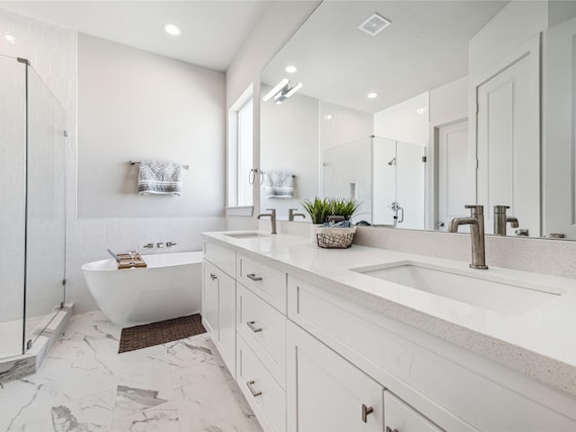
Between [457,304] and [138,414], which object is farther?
[138,414]

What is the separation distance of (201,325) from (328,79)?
6.89 feet

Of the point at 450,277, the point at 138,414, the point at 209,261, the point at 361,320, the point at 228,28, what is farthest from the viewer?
the point at 228,28

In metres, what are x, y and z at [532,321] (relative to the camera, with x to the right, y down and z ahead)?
(0.38, 0.16, 0.41)

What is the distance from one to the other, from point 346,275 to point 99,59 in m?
3.28

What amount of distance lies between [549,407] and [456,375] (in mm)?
115

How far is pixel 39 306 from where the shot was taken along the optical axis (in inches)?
83.4

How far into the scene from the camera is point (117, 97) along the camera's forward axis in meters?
2.78

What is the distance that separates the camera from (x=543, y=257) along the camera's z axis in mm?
724

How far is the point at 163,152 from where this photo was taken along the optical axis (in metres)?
2.99

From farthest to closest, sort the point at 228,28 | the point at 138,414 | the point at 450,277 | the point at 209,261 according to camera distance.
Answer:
the point at 228,28
the point at 209,261
the point at 138,414
the point at 450,277

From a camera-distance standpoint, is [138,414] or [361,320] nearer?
[361,320]

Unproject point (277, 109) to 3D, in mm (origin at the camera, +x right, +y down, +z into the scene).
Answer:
(-75, -826, 2124)

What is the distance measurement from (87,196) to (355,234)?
261 cm

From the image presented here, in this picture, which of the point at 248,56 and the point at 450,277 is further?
the point at 248,56

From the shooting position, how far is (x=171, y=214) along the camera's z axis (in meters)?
3.05

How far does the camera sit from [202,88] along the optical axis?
3216mm

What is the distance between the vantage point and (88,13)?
2366mm

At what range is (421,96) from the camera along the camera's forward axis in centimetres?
104

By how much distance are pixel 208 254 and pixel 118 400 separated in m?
0.89

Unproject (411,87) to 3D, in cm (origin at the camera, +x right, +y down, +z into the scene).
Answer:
(50, -52, 109)

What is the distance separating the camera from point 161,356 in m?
1.83

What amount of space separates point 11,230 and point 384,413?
2.87m
